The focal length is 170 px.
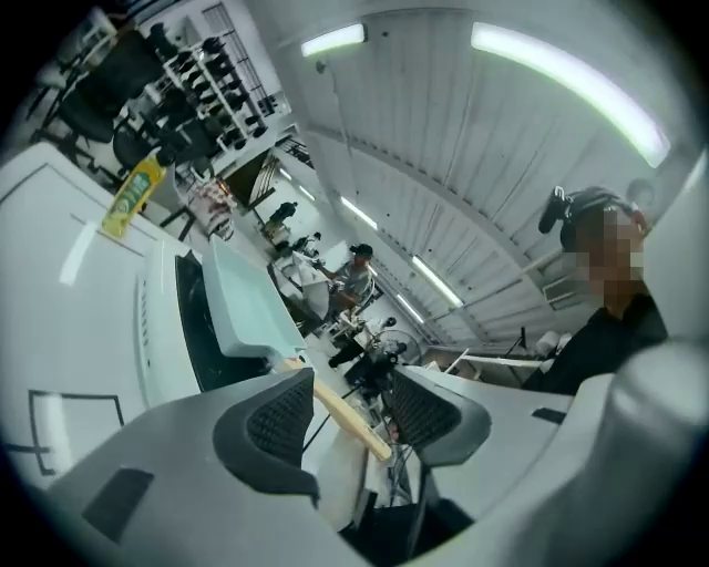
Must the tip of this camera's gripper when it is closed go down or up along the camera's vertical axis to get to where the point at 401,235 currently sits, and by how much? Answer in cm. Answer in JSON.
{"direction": "up", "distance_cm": 110.4}

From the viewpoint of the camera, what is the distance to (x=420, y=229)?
2.832 meters

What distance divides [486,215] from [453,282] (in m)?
1.613

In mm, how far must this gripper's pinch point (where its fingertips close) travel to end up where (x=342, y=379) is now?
3382

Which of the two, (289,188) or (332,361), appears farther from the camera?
(289,188)

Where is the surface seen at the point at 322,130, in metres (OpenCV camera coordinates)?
(-0.652, -3.213, 2.721)

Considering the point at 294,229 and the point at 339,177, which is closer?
the point at 339,177

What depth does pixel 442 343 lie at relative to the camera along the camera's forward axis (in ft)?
13.560

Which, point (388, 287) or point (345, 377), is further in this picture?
point (388, 287)

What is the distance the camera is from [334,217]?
4485 mm

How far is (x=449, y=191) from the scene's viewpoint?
1792 millimetres

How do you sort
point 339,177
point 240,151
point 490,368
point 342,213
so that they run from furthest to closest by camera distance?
point 342,213
point 339,177
point 240,151
point 490,368

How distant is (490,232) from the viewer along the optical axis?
155.2cm

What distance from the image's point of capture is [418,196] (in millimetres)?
2332

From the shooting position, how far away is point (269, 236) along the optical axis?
465.6 cm

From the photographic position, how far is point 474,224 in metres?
1.618

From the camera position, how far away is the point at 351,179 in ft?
11.101

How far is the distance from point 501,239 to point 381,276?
3358mm

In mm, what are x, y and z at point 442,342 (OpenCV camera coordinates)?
(2413, 1614, 4124)

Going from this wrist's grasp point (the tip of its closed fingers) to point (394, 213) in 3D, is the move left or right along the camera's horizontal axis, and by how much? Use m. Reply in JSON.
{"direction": "right", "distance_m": 0.801}

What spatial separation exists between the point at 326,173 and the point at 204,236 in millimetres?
3382

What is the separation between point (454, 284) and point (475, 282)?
521 millimetres

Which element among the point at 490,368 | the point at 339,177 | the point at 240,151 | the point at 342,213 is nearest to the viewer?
the point at 490,368

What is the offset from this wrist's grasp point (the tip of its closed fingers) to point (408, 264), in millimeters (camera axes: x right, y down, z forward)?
(1213, -502, 3555)

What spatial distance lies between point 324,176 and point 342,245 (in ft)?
6.443

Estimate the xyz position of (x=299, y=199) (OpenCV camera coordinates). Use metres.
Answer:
(-1.655, -2.556, 4.629)

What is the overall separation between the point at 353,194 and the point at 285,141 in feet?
12.845
